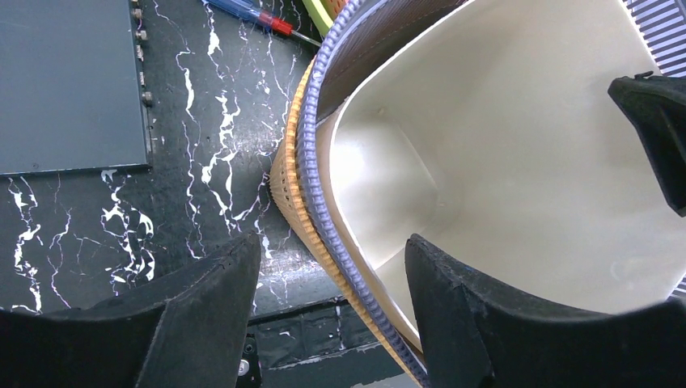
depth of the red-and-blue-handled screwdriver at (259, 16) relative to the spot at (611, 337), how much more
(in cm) Approximately 38.7 centimeters.
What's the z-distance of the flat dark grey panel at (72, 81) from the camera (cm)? The camera is 34.7 centimeters from the flat dark grey panel at (72, 81).
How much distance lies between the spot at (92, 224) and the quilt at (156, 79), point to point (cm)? I can't find the quilt in this picture.
